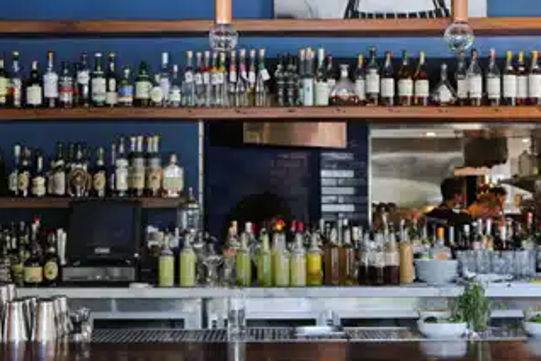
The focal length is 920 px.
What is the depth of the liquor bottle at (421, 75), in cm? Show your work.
Edge pixels: (420, 51), (422, 105)
Physical size ≈ 31.9 cm
Size in the image = √((422 − 420)² + (105 − 51)²) = 54 px
Depth = focal length × physical size / size in the image = 920 × 31.9 / 54 = 543.5 cm
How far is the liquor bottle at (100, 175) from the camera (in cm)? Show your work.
Edge pixels: (102, 146), (98, 197)
Physical size ≈ 30.6 cm
Size in the image = √((102 − 98)² + (197 − 146)²) = 51 px
Depth = focal length × physical size / size in the image = 920 × 30.6 / 51 = 552.0 cm
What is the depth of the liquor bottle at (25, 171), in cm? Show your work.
Edge pixels: (26, 147), (23, 196)
Physical size ≈ 29.8 cm
Size in the image = √((26 − 23)² + (196 − 147)²) = 49 px
Depth = focal length × physical size / size in the image = 920 × 29.8 / 49 = 559.5 cm
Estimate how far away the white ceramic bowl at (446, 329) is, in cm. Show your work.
Edge pixels: (417, 328), (469, 331)
Physical size ≈ 19.3 cm
Size in the image = √((469 − 417)² + (331 − 328)²) = 52 px
Depth = focal length × physical size / size in the image = 920 × 19.3 / 52 = 341.5 cm
